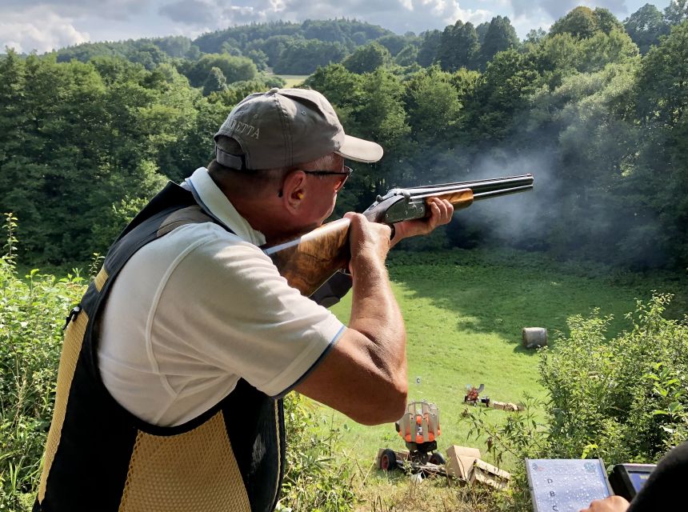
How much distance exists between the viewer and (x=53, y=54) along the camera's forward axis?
32.4 m

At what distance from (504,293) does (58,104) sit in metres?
27.2

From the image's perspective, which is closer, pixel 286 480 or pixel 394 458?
pixel 286 480

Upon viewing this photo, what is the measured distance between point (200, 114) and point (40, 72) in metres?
9.70

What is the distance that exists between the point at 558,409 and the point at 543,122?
2805 cm

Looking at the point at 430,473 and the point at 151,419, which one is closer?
the point at 151,419

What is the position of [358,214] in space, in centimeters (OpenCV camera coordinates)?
(6, -17, 226)

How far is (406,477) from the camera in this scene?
7.04 meters

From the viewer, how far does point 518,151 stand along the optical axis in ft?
103

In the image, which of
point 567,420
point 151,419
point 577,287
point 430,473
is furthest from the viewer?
point 577,287

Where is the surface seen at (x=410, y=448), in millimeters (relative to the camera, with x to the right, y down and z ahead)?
(1051, 3026, 8492)

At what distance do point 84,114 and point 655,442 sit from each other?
34.7m

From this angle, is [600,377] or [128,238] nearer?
[128,238]

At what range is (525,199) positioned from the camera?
30578 mm

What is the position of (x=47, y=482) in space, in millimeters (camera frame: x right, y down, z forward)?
(-905, 690, 1648)

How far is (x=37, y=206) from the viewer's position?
30078 millimetres

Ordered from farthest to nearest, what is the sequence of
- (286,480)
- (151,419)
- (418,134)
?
1. (418,134)
2. (286,480)
3. (151,419)

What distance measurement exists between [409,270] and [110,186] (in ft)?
57.4

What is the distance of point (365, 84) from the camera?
35.3 metres

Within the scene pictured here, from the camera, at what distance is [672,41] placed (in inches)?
1003

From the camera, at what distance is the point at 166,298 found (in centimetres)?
136

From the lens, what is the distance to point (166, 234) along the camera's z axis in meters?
1.47

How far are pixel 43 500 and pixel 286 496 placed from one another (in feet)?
7.91
